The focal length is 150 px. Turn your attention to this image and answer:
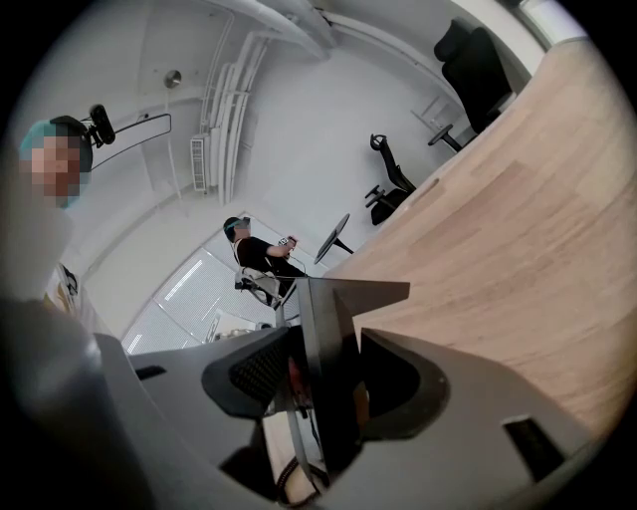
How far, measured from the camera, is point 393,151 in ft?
4.94

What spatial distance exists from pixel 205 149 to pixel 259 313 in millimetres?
2548

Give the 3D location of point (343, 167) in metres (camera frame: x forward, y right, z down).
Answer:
(1.866, 0.318, -1.181)

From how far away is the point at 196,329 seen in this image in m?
1.56

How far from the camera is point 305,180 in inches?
86.06

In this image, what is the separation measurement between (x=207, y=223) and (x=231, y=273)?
106.0cm

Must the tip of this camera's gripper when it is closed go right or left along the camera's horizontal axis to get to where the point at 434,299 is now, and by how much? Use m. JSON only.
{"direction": "right", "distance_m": 0.154}

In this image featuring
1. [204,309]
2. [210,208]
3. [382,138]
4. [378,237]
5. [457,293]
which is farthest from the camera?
[210,208]

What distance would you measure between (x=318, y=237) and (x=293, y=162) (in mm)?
1353

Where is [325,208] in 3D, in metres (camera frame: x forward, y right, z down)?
(2.362, 0.089, -0.745)

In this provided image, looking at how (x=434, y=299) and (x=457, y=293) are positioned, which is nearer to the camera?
(x=457, y=293)

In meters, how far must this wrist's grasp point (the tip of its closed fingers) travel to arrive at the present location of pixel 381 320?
0.18

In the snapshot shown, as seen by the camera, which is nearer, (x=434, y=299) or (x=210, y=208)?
(x=434, y=299)

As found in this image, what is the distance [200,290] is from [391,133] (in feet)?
10.61

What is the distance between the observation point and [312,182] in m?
2.17

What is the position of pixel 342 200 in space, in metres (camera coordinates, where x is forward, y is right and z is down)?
(2.169, 0.336, -0.812)

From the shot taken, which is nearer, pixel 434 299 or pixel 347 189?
pixel 434 299

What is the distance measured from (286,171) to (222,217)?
1453mm

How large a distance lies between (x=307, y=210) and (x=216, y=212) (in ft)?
5.68

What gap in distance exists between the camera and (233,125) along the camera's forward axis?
155.4cm

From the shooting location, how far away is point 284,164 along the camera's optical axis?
2.13 metres

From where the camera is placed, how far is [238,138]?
1806mm

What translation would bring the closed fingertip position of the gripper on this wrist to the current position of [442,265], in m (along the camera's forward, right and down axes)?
(0.072, 0.179, -0.038)

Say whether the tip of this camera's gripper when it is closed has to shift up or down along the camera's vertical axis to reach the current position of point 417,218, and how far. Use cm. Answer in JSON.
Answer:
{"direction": "up", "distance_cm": 13.7}

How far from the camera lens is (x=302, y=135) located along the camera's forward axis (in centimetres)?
176.0

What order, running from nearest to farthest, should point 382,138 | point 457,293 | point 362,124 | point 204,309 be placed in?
point 457,293 < point 382,138 < point 362,124 < point 204,309

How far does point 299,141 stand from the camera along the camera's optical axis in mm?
1827
